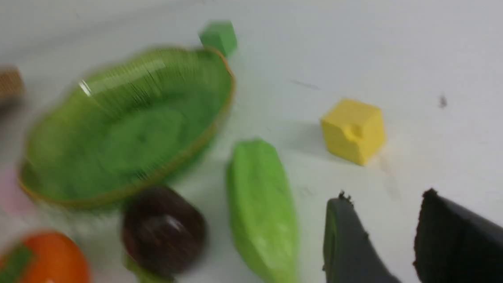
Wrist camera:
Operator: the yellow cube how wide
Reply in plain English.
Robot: The yellow cube: about 5.6 centimetres.
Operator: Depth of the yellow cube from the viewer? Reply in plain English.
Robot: That's 31.2 centimetres.
